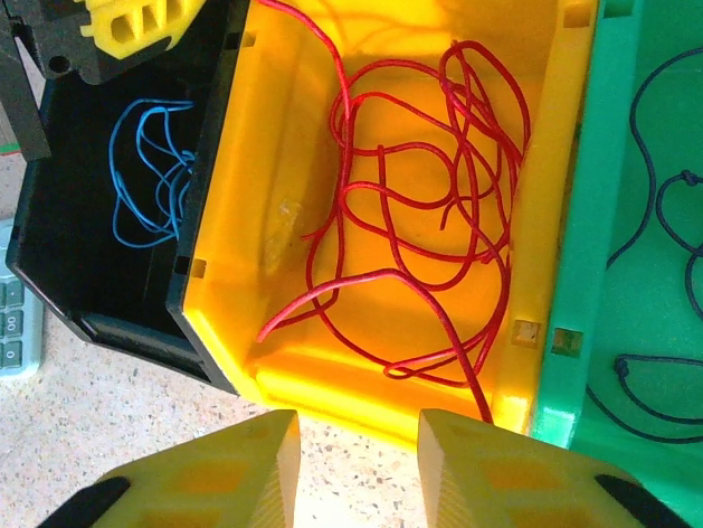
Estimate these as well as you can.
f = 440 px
Can you tell how far the surface at column 418, row 498 is from the camera? No need to be exact.
The surface at column 418, row 498 sits about 19cm away.
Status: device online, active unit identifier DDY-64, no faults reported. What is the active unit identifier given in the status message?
The active unit identifier is DDY-64.
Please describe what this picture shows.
The picture shows a wrist or hand-held gripper camera's view of black, yellow and green plastic bins holding blue, red and dark cords respectively, on a speckled surface.
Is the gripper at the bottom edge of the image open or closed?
The gripper is open.
what is distance of the yellow bin at column 328, row 382 to the camera
No need to be exact.
Around 17cm.
what is distance of the surface at column 369, row 321 to the camera
No need to be exact.
Estimated at 21cm.
